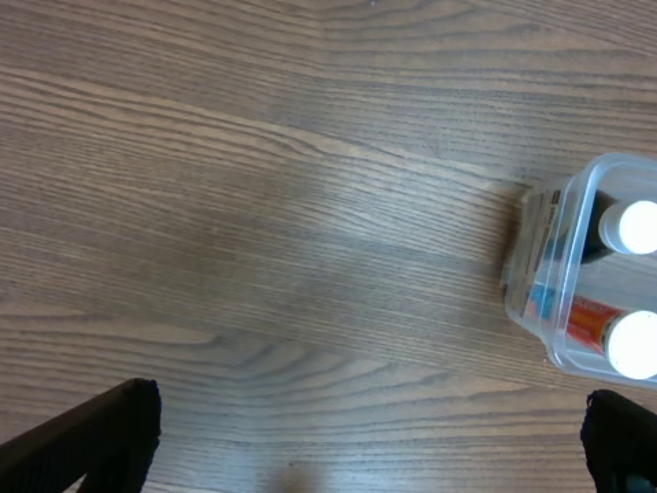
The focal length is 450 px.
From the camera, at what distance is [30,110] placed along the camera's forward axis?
1.068 ft

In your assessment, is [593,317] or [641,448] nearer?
[641,448]

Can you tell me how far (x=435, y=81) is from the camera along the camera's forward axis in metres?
0.331

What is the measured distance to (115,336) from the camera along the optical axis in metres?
0.336

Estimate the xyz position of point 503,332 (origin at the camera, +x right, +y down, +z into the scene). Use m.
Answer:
(0.140, 0.069, 0.345)

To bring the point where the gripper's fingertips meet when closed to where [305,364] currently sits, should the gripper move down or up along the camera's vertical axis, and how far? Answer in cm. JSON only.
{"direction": "down", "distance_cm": 5.6}

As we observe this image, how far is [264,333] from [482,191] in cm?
19.9

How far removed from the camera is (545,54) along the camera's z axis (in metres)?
0.333

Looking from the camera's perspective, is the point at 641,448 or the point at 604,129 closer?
the point at 641,448

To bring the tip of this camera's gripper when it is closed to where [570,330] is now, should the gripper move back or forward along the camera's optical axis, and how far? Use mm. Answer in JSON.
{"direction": "forward", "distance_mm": 154}

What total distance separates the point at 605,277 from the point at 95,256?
1.292 feet

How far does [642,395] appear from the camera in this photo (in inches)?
13.86

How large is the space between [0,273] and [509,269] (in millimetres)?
372

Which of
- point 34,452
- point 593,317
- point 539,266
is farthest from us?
point 539,266

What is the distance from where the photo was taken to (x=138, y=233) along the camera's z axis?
1.090ft

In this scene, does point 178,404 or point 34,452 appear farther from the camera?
point 178,404

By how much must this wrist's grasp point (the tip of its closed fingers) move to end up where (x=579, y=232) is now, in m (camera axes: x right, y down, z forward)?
(0.135, -0.042, 0.145)

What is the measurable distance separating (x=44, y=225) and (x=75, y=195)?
30 mm

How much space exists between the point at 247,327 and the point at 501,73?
0.903 feet

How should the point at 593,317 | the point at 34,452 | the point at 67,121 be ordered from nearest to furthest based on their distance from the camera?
1. the point at 34,452
2. the point at 593,317
3. the point at 67,121

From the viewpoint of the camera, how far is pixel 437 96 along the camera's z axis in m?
0.332

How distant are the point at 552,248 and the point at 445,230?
0.294ft

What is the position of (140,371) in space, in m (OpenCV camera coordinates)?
(-0.137, 0.092, 0.338)

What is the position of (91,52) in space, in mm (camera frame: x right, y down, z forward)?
(-164, -135, 324)

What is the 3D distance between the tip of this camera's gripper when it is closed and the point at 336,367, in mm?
254

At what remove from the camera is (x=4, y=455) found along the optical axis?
65 millimetres

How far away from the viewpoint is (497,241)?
340 millimetres
